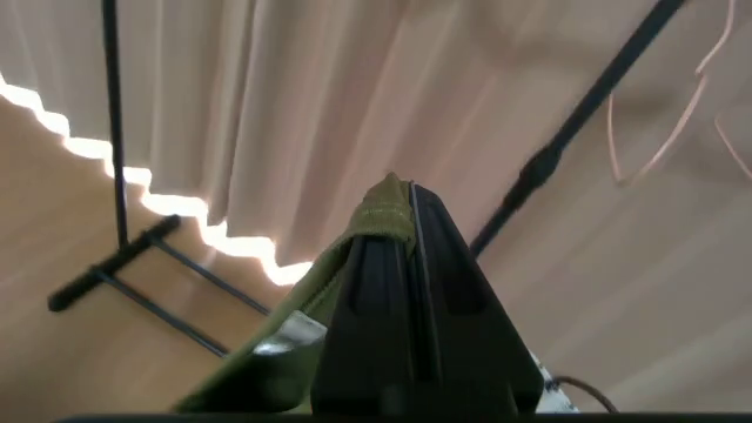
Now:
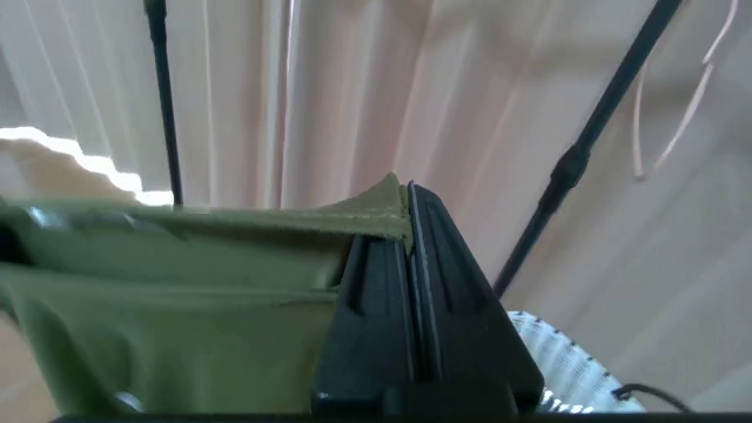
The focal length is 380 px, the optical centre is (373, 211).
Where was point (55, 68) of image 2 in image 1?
out of view
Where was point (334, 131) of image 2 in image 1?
[299, 96]
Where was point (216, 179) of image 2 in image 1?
[163, 133]
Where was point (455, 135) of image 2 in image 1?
[426, 117]
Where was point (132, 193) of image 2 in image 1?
[58, 136]
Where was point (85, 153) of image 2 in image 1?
[6, 80]
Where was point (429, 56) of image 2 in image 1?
[410, 30]
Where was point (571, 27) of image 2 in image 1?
[558, 21]
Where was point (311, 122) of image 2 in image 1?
[276, 84]
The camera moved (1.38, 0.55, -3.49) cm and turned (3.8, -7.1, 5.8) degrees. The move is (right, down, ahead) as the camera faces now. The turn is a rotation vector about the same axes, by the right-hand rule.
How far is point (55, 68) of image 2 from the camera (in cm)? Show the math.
In image 1: out of view, so can't triangulate
Estimated depth: about 105.6 cm
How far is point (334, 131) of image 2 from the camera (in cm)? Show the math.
In image 1: (299, 96)
Lens distortion: small
With the camera's turn undone = (299, 96) rotated by (-3.8, 7.1, -5.8) degrees = (338, 130)
Parallax in x = 338 - 334 = 4 px, too small to triangulate
Estimated depth: about 90.7 cm
